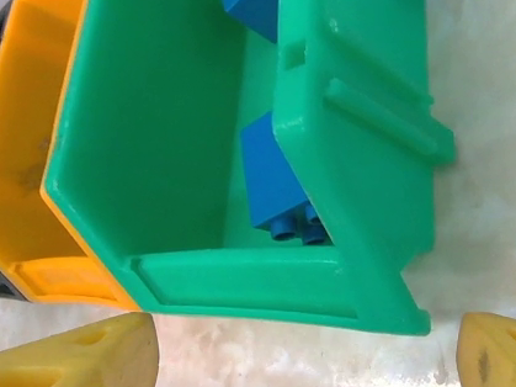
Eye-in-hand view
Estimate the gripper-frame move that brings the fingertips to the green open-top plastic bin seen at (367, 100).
1.4 centimeters to the right / 3.5 centimeters up / 3.6 centimeters forward
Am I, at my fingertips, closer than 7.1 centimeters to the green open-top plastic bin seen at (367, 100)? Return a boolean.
True
